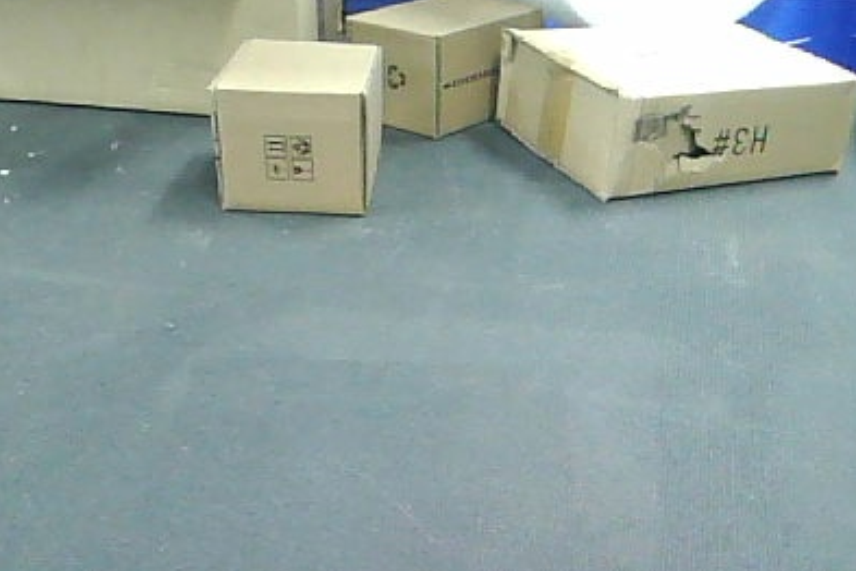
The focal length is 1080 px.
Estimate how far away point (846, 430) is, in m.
0.605
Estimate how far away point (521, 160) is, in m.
0.970
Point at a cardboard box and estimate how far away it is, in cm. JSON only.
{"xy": [637, 112], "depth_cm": 86.1}
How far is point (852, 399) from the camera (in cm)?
63.3
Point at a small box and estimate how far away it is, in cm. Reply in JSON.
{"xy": [297, 105], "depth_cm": 80.1}
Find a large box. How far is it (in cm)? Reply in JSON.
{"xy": [114, 33], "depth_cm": 100.1}
